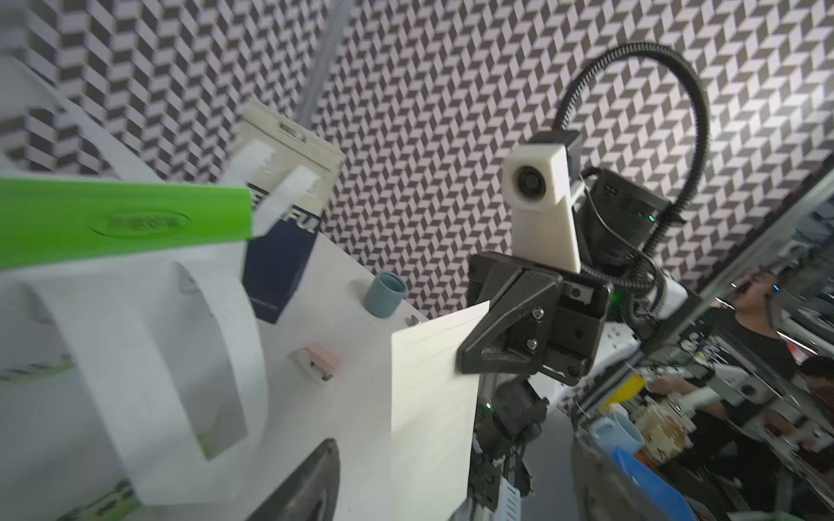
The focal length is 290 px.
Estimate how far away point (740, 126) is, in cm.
55.8
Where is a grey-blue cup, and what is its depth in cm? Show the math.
Position in the image: (386, 291)
Opposite edges: (372, 313), (397, 275)
Span in pixels = √((397 - 372)² + (313 - 275)²) = 45 px
True span ≈ 9.7 cm
Distance = focal length · true span / span in pixels = 290 · 9.7 / 45 = 62.5 cm
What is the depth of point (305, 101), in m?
0.73
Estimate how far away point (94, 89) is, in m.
0.42
